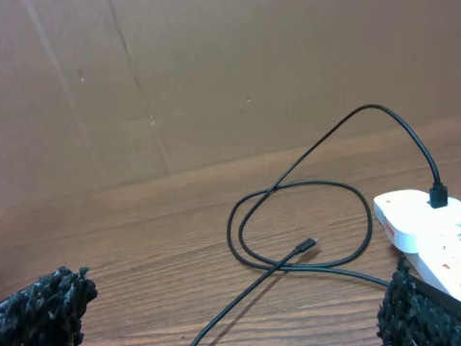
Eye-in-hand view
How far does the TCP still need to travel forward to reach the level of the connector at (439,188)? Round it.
~18 centimetres
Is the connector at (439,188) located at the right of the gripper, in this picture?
yes
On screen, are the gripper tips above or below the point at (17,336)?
above
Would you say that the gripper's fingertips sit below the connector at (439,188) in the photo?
yes
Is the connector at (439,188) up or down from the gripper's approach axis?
down
